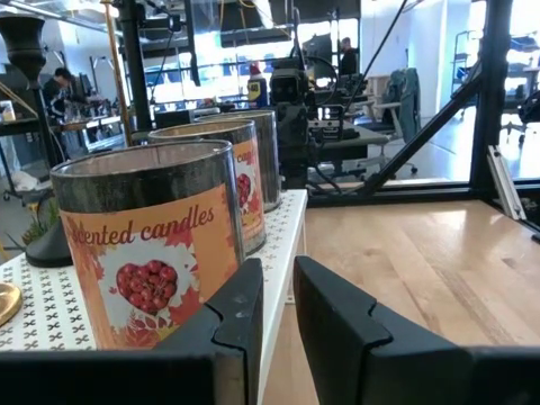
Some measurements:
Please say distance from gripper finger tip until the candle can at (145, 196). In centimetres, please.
4.8 cm

